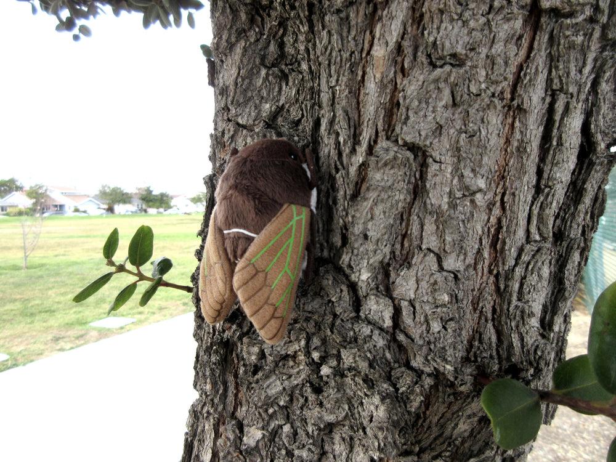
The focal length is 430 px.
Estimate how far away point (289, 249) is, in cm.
31.8
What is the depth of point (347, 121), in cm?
33.6
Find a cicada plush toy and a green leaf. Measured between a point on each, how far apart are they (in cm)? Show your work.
Cicada plush toy: pixel (260, 235), depth ≈ 32.1 cm
Green leaf: pixel (512, 412), depth ≈ 27.8 cm
Offset in the image plane ≈ 20.2 cm
Depth offset = 32.1 - 27.8 = 4.3 cm
Distance = sqrt(offset in the image plane^2 + depth offset^2) = sqrt(20.2^2 + 4.3^2) = 20.7 cm
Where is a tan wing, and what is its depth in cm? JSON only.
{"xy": [273, 271], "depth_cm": 31.5}
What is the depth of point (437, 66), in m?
0.30
